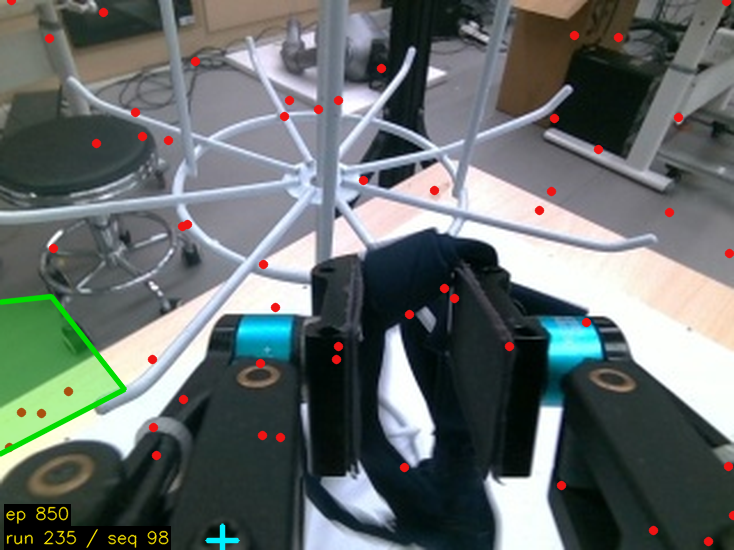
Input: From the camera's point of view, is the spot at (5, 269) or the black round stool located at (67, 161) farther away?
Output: the spot at (5, 269)
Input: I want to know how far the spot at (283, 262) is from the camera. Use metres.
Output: approx. 0.48 m
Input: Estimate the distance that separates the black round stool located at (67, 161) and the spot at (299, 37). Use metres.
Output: approx. 1.74 m
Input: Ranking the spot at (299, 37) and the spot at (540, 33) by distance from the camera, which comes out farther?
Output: the spot at (299, 37)
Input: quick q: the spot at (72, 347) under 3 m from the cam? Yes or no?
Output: yes
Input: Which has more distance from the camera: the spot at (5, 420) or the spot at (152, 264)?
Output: the spot at (152, 264)
